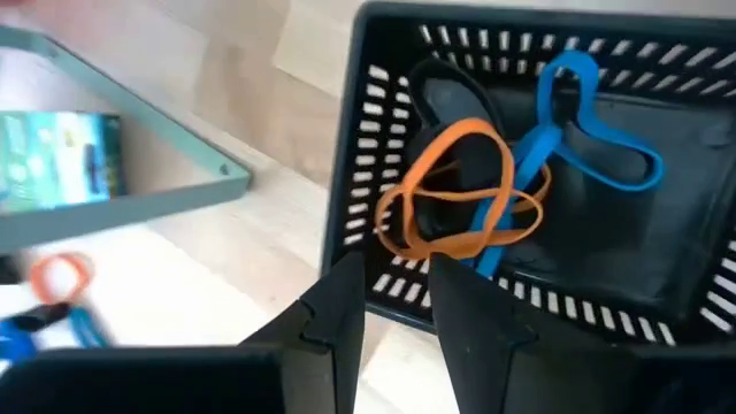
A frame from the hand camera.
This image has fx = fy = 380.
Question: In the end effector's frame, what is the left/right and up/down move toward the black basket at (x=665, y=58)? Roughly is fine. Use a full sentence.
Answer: Relative to where the gripper currently aims, the black basket lies 3 inches to the right and 2 inches up.

